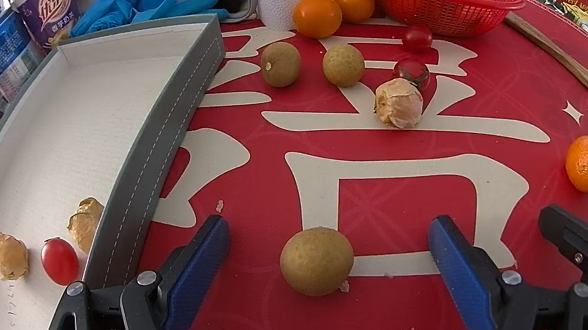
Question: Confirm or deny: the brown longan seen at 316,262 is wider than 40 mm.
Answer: no

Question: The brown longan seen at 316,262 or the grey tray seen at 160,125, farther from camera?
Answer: the grey tray

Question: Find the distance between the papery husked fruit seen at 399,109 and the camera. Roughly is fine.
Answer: 137 mm

